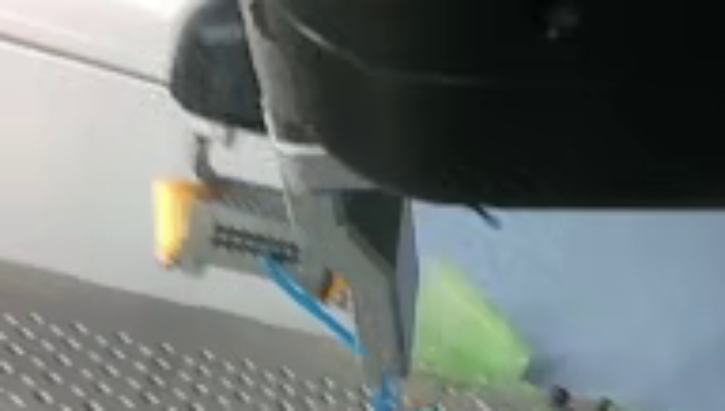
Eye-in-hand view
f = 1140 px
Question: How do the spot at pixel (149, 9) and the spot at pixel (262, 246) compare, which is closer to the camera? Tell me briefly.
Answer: The spot at pixel (262, 246) is nearer the lens.

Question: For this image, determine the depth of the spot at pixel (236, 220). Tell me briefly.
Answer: Roughly 37.7 cm from the viewpoint.

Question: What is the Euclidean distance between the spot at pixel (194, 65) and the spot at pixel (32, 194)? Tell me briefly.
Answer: Around 76.6 cm, point to point.

